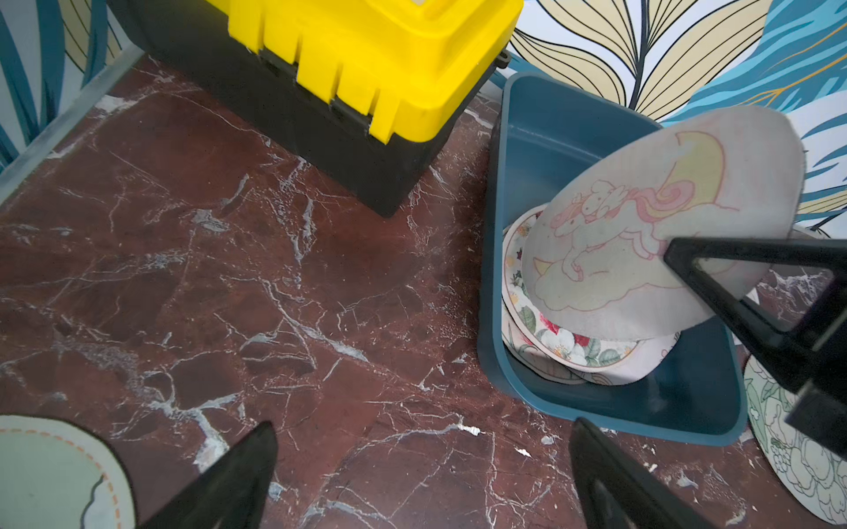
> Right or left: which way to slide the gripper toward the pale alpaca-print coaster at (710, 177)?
The answer is right.
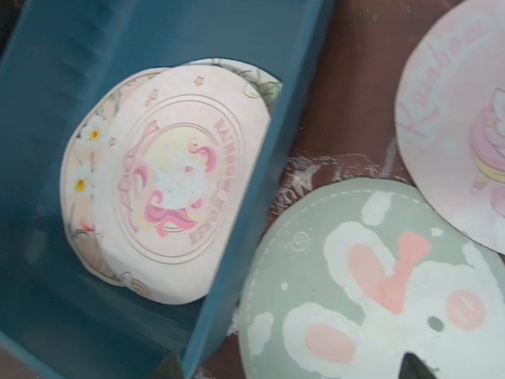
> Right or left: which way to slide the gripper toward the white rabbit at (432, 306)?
The answer is right.
